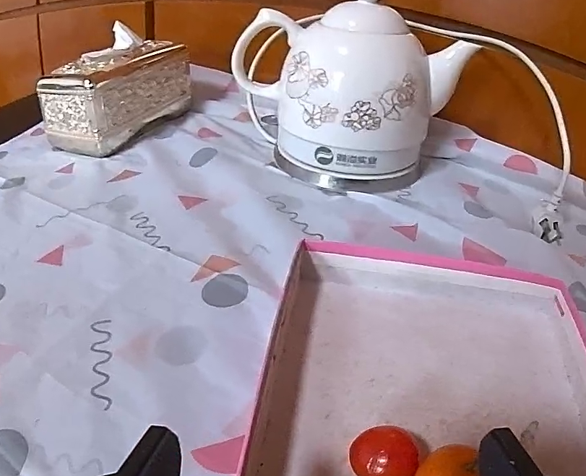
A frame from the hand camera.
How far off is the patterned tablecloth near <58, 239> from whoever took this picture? About 13.1 inches
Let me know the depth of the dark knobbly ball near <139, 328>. I can't see the dark knobbly ball here.
